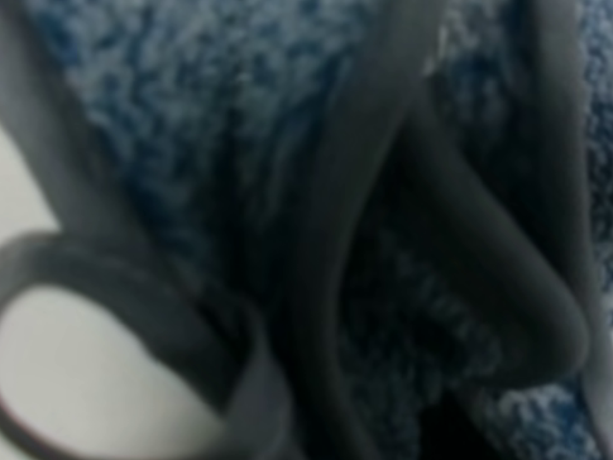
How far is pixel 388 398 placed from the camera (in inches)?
4.09

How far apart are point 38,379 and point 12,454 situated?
0.034 ft

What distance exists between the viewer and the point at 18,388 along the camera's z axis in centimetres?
10.6

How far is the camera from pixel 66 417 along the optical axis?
0.109m

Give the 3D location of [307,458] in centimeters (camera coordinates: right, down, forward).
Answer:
(0.0, 3.0, 10.0)

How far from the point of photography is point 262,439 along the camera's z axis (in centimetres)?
9.5

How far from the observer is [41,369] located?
106 mm

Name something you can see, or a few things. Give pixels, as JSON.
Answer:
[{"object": "grey hem", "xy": [416, 145]}]

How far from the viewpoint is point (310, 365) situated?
0.098 meters

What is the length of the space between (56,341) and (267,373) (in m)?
0.030

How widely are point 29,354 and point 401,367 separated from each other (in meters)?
0.050

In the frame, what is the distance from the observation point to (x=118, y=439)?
0.362 feet

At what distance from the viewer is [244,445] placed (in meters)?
0.094

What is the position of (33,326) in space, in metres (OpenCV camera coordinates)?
(-0.037, 0.013, 0.105)
